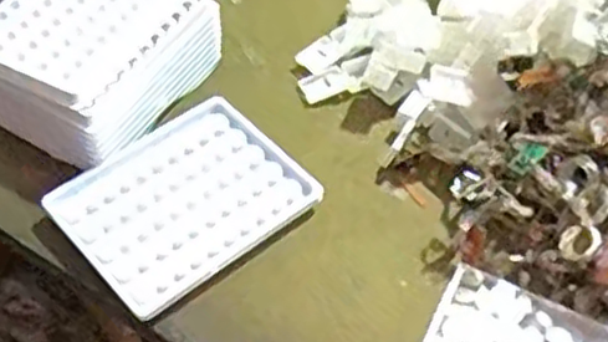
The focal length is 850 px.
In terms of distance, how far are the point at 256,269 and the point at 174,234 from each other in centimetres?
4.8

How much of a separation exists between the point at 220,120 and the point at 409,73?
0.391 ft

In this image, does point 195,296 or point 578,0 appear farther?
point 578,0

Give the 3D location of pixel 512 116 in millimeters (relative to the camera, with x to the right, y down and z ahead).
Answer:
(117, -31, 505)

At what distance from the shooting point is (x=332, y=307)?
445 millimetres

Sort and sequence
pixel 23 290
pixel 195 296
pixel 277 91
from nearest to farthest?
pixel 195 296 → pixel 277 91 → pixel 23 290

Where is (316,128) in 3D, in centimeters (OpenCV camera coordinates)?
(0.7, -2.6, 52.7)

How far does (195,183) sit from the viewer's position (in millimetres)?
476

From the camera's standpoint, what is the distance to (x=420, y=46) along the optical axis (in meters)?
0.535

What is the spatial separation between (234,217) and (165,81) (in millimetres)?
93

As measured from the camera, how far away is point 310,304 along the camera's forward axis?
0.447 metres

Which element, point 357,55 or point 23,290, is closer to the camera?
point 357,55

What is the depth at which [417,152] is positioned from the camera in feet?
1.674

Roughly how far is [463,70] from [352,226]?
0.362ft

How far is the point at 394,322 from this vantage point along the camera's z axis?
0.441 metres

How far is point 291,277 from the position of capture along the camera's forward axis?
0.457m

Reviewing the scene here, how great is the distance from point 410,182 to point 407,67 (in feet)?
0.238

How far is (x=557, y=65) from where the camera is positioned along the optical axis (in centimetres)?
49.9

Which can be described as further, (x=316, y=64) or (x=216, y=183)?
(x=316, y=64)

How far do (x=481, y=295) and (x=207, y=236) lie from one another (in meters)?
0.146

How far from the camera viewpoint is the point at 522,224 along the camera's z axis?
474mm

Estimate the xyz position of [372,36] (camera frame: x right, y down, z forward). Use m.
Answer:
(0.041, -0.084, 0.548)

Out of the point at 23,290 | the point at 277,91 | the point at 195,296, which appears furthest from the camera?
the point at 23,290
